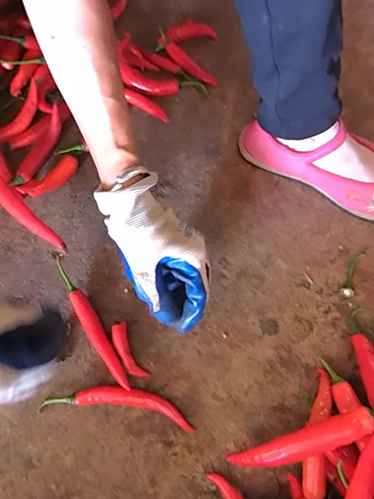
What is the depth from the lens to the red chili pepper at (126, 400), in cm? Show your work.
Opposite edges: (40, 406), (194, 429)
Real span parallel to the image plane ~ 15.9 cm
Span in pixels = sqrt((194 - 40)**2 + (429 - 406)**2) = 156 px
Focal length ~ 360 px
Depth = focal length * real span / span in pixels = 360 * 15.9 / 156 = 36.7 cm
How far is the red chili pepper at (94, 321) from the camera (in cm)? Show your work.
Opposite edges: (55, 253), (123, 388)
Real span parallel to the image plane ~ 16.5 cm
Span in pixels = sqrt((123 - 55)**2 + (388 - 253)**2) = 151 px
Depth = focal length * real span / span in pixels = 360 * 16.5 / 151 = 39.3 cm
